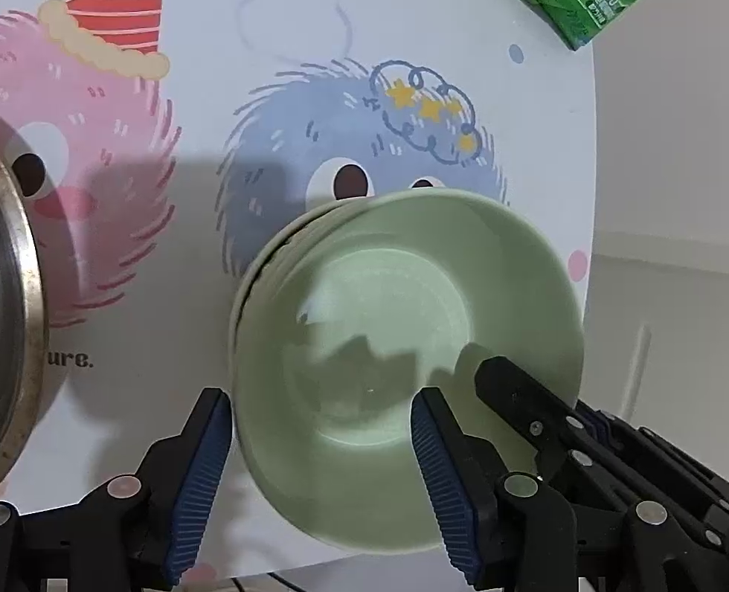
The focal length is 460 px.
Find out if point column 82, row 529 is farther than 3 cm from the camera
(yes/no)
yes
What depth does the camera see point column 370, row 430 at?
approx. 17.1 cm
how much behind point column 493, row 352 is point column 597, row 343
approx. 92.1 cm
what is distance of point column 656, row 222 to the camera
approx. 84.0 cm
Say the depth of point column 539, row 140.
approx. 28.1 cm
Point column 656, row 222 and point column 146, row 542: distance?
approx. 105.0 cm
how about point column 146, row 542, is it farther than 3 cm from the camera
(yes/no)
yes
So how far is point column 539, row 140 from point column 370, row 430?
approx. 22.4 cm
